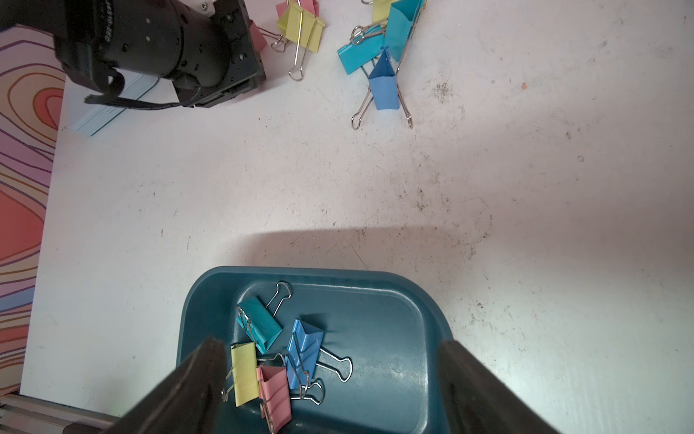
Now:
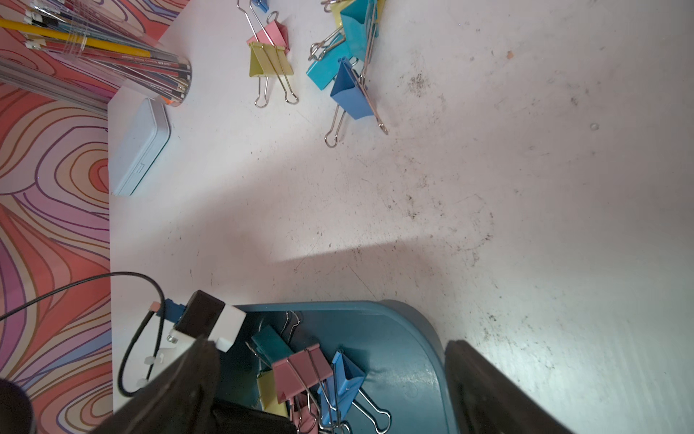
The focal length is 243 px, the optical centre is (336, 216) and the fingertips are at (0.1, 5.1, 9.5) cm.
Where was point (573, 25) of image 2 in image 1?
[575, 75]
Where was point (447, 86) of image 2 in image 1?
[468, 99]
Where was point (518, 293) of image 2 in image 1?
[504, 286]
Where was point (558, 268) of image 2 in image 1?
[539, 268]
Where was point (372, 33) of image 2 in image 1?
[410, 34]
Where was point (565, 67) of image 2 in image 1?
[565, 107]
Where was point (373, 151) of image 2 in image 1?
[391, 142]
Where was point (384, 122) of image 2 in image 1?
[411, 116]
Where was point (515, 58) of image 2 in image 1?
[528, 90]
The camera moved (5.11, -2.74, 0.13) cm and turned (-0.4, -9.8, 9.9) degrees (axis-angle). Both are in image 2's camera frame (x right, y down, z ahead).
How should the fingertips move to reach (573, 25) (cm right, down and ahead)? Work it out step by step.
Same point in image 1: (575, 75)
Lens distortion: small
With the camera's turn undone = (575, 75) rotated by (0.4, 9.8, -9.9) degrees = (638, -9)
Shift in x = 638 - 573 = 65 px
Pixels from centre = 638 - 336 = 302 px
Depth = (focal length * move right - pixels from centre * move ahead) / shift = (243 * 5.11 - 302 * 0.13) / 65 = (1241.73 - 39.26) / 65 = 1202.47 / 65 = 18.5 cm
Right of the camera ≈ 18.2 cm
Down from the camera ≈ -13.6 cm
From the fingertips = (right, down, depth) - fingertips = (18.2, -13.6, 18.5) - (0.1, 5.1, 9.5) = (18.1, -18.7, 9.0) cm
Between the fingers? no
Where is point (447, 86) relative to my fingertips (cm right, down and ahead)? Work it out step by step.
Same point in image 1: (468, 99)
Lens distortion: small
With the camera's turn undone = (468, 99) rotated by (0.4, 9.8, -9.9) degrees = (502, 57)
Shift in x = 502 - 447 = 55 px
Pixels from centre = 502 - 336 = 166 px
Depth = (focal length * move right - pixels from centre * move ahead) / shift = (243 * 5.11 - 166 * 0.13) / 55 = (1241.73 - 21.58) / 55 = 1220.15 / 55 = 22.2 cm
Right of the camera ≈ 10.2 cm
Down from the camera ≈ -11.1 cm
From the fingertips = (right, down, depth) - fingertips = (10.2, -11.1, 22.2) - (0.1, 5.1, 9.5) = (10.1, -16.2, 12.7) cm
Between the fingers? no
